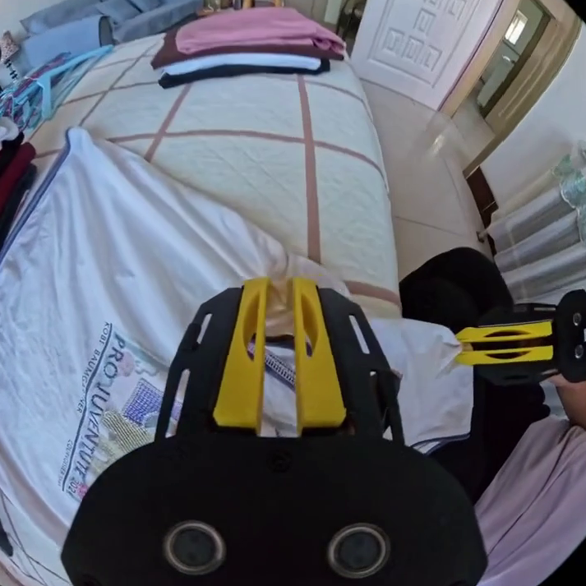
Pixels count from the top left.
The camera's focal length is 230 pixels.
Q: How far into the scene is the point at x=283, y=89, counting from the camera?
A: 297 millimeters
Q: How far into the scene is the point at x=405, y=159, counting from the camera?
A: 1291 millimeters
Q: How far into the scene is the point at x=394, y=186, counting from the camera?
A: 1181 millimeters
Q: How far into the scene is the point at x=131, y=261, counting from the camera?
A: 176 millimeters
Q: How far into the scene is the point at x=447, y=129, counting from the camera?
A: 1532 millimeters
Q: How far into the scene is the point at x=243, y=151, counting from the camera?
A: 243 millimeters
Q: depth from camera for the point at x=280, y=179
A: 238 millimeters
